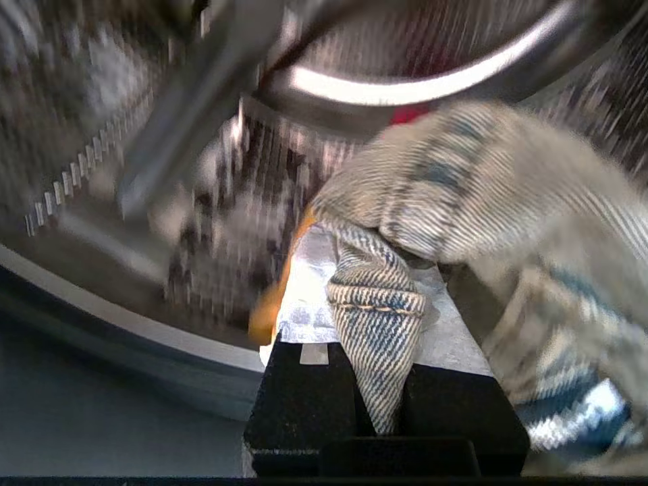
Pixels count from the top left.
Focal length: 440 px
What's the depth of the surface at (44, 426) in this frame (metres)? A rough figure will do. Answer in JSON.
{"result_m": 0.20}

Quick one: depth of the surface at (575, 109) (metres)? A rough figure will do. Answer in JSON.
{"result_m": 0.44}

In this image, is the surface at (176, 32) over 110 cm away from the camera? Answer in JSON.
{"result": false}

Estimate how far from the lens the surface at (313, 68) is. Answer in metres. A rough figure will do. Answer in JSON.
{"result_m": 0.59}

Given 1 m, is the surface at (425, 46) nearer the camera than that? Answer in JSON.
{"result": true}

